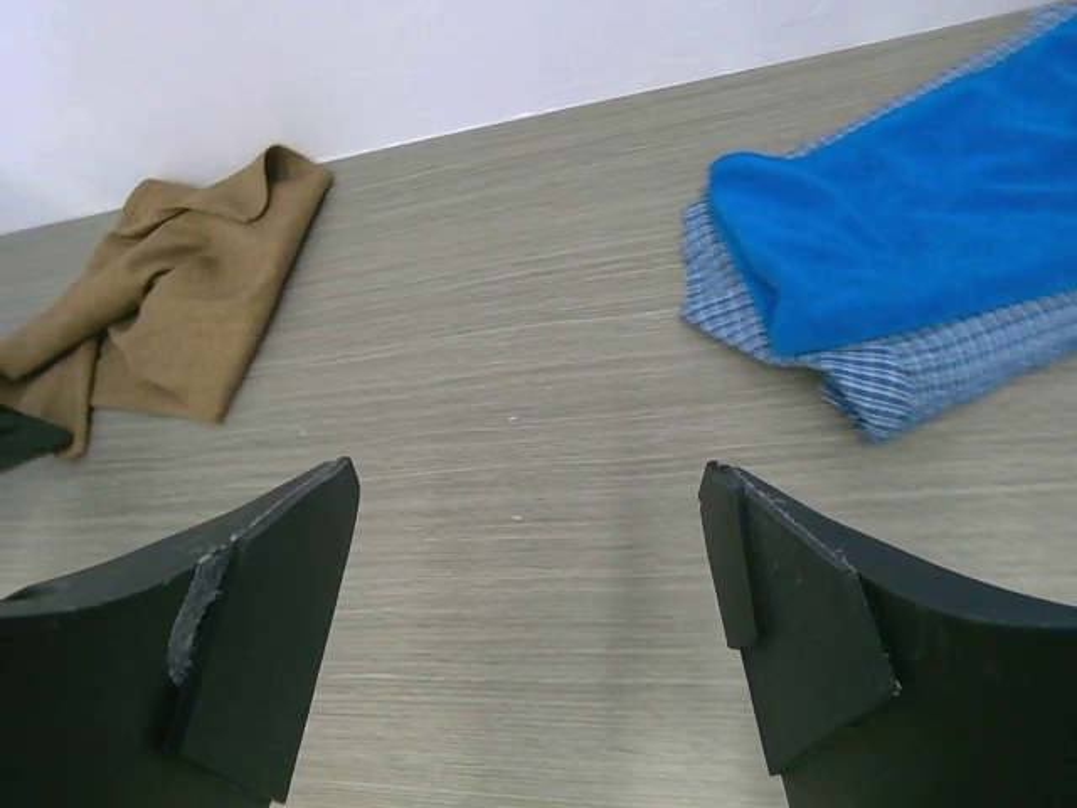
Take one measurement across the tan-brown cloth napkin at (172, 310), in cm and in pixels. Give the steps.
Actual size ~ 29.1 cm
Endpoints: (70, 428), (305, 159)
Apparent size = sqrt((305 - 70)**2 + (428 - 159)**2) = 357 px
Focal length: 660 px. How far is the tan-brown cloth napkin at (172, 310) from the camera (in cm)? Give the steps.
Distance = focal length * actual size / apparent size = 660 * 29.1 / 357 = 53.8 cm
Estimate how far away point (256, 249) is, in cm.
51.2
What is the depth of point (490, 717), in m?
0.336
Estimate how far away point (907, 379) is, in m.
0.301
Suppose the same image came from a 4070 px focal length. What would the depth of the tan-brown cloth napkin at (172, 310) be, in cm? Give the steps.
Distance = focal length * actual size / apparent size = 4070 * 29.1 / 357 = 331.8 cm
